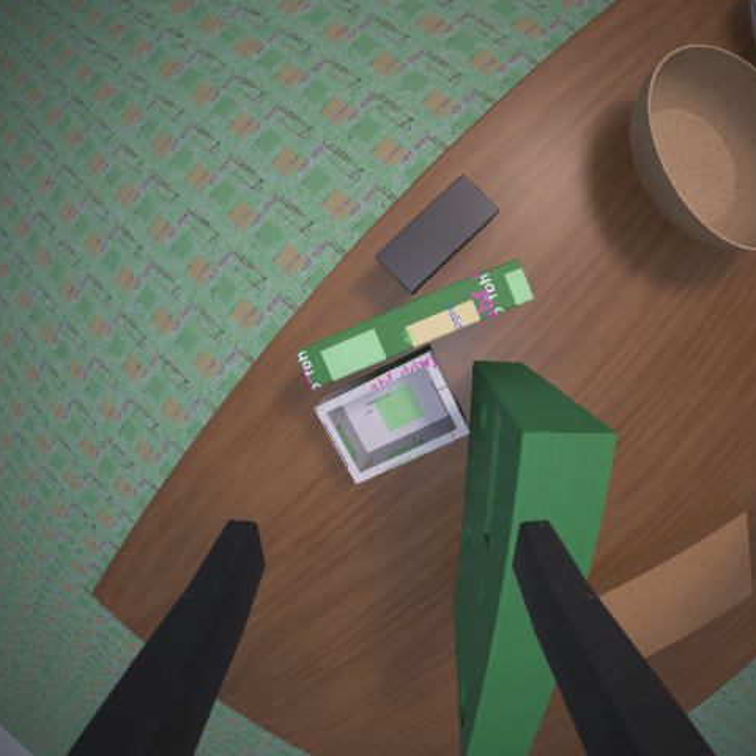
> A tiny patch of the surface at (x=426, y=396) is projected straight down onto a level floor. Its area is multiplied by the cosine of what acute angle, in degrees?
0
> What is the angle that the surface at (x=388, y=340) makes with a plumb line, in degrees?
90
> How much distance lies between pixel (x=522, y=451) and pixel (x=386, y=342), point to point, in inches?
4.0
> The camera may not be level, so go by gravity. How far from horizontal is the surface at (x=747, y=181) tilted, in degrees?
52
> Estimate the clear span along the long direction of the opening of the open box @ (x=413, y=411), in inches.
2.7
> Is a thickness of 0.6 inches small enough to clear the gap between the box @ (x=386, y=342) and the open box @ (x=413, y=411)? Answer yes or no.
No.
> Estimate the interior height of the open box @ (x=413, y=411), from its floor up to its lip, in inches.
1.5
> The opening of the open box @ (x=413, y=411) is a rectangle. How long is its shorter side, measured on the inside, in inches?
1.7
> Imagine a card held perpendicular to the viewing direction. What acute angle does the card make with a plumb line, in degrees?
78
